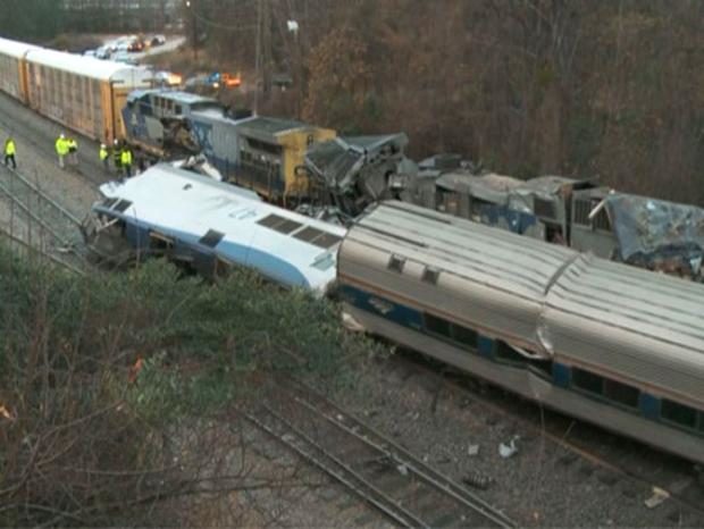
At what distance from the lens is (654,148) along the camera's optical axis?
2455cm

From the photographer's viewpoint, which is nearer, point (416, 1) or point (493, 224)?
point (493, 224)

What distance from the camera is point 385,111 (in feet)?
107

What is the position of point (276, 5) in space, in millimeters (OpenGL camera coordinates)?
(-3464, 11901, -41188)

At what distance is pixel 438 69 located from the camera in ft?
104

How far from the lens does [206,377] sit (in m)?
8.28

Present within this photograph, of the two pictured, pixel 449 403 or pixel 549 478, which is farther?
pixel 449 403

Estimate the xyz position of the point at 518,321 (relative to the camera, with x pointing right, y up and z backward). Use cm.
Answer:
(233, -80, -1258)

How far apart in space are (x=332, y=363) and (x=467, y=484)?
320cm

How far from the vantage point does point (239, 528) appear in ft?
27.7

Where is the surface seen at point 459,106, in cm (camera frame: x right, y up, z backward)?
(369, 545, -3091)

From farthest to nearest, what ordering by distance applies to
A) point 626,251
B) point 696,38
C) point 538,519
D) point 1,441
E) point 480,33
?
point 480,33, point 696,38, point 626,251, point 538,519, point 1,441

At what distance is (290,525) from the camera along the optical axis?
10086 millimetres

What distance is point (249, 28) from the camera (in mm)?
49125

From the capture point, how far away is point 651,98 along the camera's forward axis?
25.3m

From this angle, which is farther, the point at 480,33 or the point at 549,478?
the point at 480,33

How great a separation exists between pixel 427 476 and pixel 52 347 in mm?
5278

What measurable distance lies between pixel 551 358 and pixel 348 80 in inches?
930

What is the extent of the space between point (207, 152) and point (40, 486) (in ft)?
75.3

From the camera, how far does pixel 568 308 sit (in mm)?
12125

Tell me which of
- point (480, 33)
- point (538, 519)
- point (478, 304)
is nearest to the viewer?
point (538, 519)

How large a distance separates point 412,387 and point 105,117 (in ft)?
75.4

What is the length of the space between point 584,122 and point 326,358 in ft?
63.7
